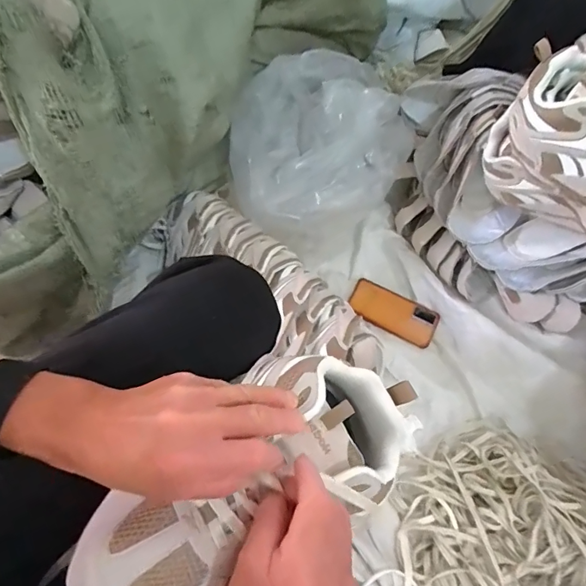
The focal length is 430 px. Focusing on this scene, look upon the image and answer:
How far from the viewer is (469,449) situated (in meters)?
0.682

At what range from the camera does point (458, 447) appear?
68.9cm

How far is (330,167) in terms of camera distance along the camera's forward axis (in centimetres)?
65.7

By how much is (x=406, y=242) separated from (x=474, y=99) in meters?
0.276

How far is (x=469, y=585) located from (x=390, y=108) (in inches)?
28.05

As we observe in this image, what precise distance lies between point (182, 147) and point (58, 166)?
0.463 ft

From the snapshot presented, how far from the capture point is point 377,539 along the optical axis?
23.30 inches

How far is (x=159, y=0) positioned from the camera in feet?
1.644

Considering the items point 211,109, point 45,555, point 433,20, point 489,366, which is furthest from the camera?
point 433,20

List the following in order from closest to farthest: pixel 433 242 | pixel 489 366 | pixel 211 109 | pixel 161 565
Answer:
pixel 161 565
pixel 211 109
pixel 489 366
pixel 433 242

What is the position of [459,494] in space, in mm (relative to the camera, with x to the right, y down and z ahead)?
(245, 297, 637)

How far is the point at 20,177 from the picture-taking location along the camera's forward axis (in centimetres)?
51.5

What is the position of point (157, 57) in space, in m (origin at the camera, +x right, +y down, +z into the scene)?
(-0.162, -0.282, 0.517)

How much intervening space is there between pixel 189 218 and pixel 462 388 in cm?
55.1

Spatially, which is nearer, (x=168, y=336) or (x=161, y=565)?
(x=161, y=565)

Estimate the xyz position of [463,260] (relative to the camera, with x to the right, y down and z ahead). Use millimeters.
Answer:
(312, -60, 791)

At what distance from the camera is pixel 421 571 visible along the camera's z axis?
59.4cm

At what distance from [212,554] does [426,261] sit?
0.694 m

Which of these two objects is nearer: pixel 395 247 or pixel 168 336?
pixel 168 336

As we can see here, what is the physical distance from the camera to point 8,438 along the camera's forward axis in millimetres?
240

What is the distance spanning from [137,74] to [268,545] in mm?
512

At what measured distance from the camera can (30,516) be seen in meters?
0.312

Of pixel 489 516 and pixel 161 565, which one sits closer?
pixel 161 565
